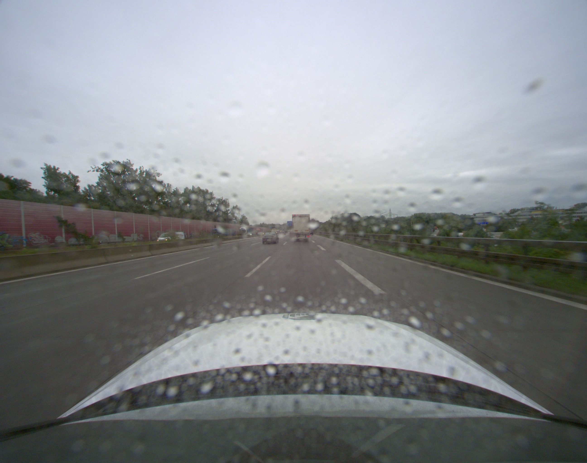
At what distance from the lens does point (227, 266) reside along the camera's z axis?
9.95 meters

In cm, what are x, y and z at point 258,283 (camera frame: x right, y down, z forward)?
(-118, 158, 656)

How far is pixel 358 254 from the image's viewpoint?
1366 cm

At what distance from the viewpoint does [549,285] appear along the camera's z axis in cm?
525

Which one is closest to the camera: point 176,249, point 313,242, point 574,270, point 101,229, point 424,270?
point 574,270

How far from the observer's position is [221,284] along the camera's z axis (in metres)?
6.57

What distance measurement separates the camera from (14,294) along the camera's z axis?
5.89 m

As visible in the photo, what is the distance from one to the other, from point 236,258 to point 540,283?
39.8 ft

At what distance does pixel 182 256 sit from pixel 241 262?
20.4 ft

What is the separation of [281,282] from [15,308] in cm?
595

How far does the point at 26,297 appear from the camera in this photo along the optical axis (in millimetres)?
5577

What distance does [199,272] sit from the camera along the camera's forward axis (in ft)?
28.8

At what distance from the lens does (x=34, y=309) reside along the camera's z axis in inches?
180

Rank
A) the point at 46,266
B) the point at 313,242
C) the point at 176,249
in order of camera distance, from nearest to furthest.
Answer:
the point at 46,266
the point at 176,249
the point at 313,242

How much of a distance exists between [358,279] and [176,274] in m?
6.63

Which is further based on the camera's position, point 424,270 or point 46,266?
point 46,266

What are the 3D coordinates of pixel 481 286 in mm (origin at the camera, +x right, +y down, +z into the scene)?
(4859, 1460, 5803)

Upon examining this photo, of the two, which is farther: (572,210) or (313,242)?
(313,242)

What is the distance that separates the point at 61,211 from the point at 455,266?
1683 inches

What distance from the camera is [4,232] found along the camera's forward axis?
2346 cm

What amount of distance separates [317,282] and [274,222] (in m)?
24.9

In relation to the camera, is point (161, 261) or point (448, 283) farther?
point (161, 261)

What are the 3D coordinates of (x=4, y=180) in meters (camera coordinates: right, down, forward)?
(-60.31, -10.19, 45.17)
